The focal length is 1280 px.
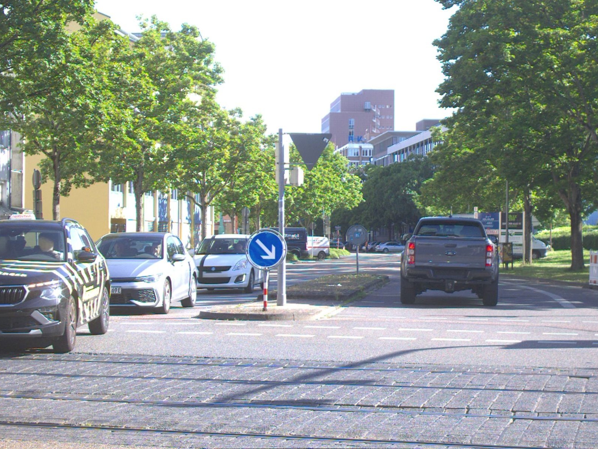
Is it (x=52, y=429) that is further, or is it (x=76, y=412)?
(x=76, y=412)

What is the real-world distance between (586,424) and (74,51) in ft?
89.5

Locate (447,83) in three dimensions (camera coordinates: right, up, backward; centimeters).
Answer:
(609, 570, -5223)

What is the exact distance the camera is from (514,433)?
880 centimetres

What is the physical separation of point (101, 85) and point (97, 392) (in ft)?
90.2

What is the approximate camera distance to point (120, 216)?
77015 millimetres

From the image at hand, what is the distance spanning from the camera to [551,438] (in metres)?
8.55

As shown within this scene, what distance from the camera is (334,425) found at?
9092 millimetres

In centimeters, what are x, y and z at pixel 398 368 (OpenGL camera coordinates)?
(103, -147, -1321)

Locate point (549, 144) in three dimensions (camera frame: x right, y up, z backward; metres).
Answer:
(9.45, 2.99, -48.20)

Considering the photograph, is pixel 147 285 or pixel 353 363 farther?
pixel 147 285

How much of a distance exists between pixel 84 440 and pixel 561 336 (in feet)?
35.9

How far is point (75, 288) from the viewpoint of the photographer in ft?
47.0

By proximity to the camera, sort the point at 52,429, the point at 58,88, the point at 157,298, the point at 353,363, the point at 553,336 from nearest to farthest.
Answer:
1. the point at 52,429
2. the point at 353,363
3. the point at 553,336
4. the point at 157,298
5. the point at 58,88

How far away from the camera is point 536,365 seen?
1371 cm

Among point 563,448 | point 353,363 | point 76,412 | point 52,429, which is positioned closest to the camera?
point 563,448

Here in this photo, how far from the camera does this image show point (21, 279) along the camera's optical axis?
1400 centimetres

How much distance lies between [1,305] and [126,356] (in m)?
1.49

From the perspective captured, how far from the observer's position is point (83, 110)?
44.6m

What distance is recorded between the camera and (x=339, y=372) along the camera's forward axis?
41.9ft

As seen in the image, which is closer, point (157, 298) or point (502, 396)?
point (502, 396)

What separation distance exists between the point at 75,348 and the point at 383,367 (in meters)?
3.55

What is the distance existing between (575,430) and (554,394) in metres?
2.14
